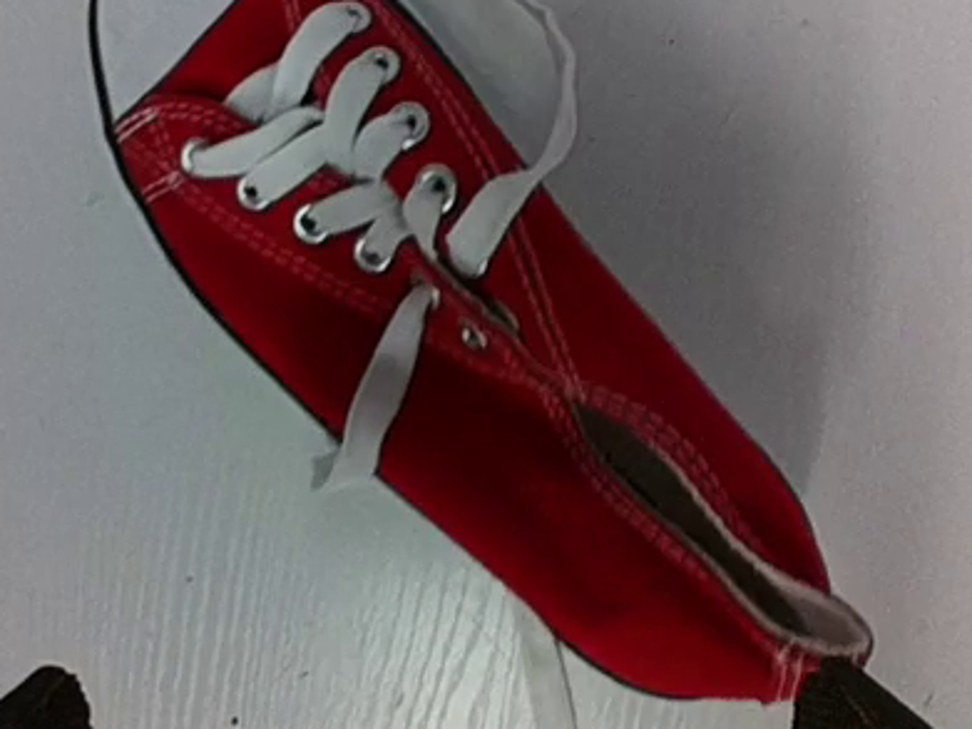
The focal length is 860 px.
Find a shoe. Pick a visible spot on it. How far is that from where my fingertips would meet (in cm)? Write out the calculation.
Where the fingertips would meet: at (463, 715), depth ≈ 9.4 cm
Shoe: at (316, 170), depth ≈ 19.3 cm
Forward = object depth − fingertip depth = 19.3 − 9.4 = 9.9 cm
Right of the fingertips ≈ -3.1 cm
Down from the fingertips ≈ -7.8 cm
Straight-line distance = √(forward² + right² + down²) = √(9.9² + (-3.1)² + (-7.8)²) = 13.0 cm
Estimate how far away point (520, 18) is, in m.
0.229
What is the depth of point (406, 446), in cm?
18.3
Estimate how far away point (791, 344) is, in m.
0.212
